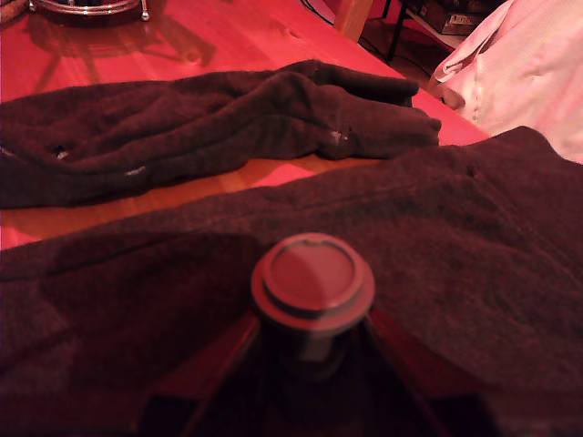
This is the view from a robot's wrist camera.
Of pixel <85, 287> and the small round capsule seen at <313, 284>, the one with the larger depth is pixel <85, 287>.
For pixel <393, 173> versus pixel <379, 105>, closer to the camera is pixel <393, 173>.
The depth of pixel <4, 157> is 156mm.
